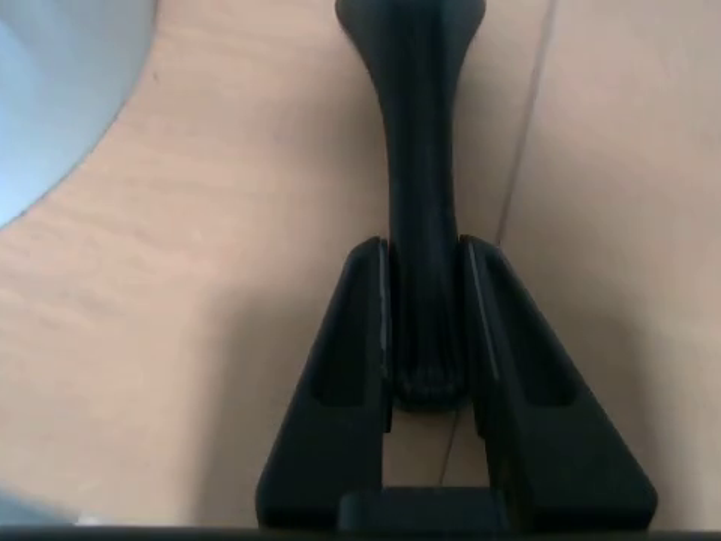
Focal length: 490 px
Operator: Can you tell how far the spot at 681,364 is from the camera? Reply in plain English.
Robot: It's 144mm away.
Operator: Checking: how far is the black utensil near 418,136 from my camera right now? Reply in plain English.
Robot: About 137mm.
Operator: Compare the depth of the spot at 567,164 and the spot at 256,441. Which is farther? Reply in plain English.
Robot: The spot at 567,164 sits farther back.
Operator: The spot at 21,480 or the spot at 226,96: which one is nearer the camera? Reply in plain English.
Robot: Pretty sure it's the spot at 21,480.
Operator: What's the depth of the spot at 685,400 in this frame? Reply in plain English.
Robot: The camera is 139mm from the spot at 685,400.
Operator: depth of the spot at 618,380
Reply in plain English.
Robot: I'd say 143mm.
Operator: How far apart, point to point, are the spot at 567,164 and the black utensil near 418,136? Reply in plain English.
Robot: Just about 68mm.
